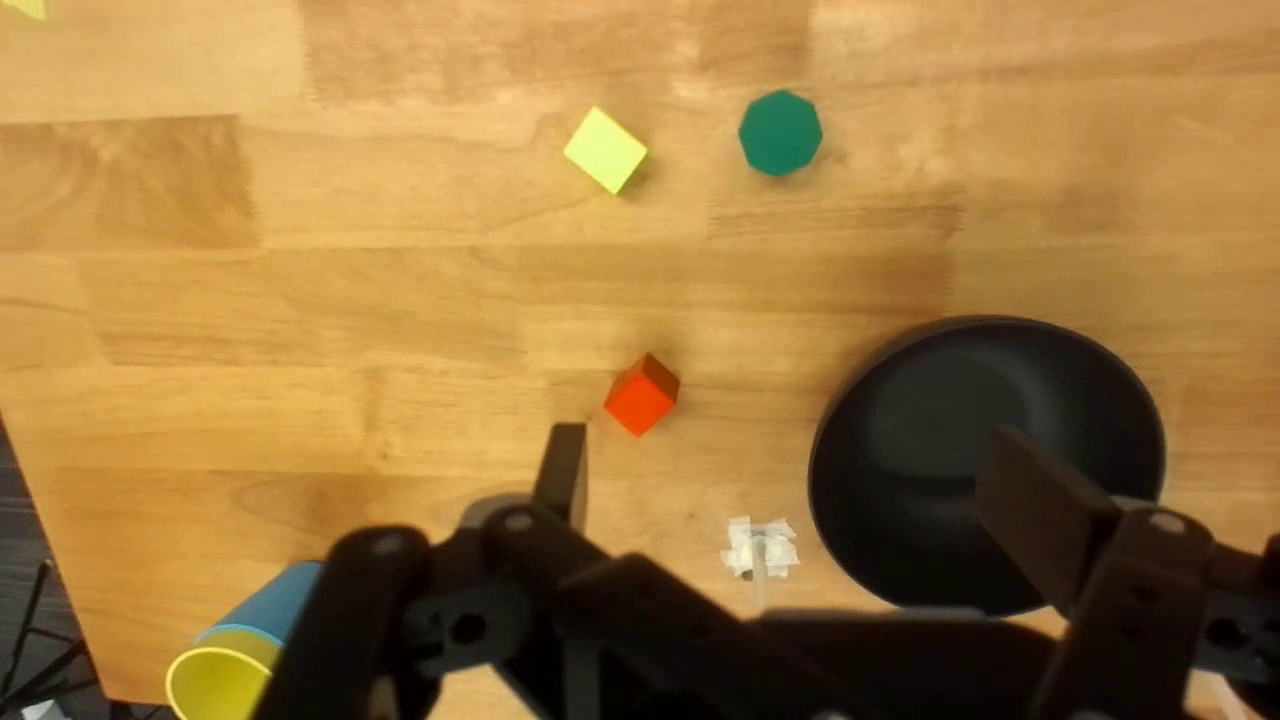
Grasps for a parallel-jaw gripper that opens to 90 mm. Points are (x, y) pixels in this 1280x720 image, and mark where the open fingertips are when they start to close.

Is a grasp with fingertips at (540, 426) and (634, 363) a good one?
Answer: No

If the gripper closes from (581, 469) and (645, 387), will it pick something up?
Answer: No

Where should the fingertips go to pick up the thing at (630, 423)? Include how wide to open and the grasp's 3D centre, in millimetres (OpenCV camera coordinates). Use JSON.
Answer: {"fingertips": [[615, 356], [675, 412]], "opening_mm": 49, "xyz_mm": [2, 12, 433]}

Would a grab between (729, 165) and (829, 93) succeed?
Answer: Yes

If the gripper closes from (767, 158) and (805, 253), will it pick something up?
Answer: No

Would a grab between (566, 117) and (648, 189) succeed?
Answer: Yes

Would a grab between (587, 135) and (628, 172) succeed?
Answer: No

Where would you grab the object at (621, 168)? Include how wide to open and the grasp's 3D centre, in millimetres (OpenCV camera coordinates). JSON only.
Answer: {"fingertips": [[571, 113], [653, 181]], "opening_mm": 56, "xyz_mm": [-16, -116, 391]}

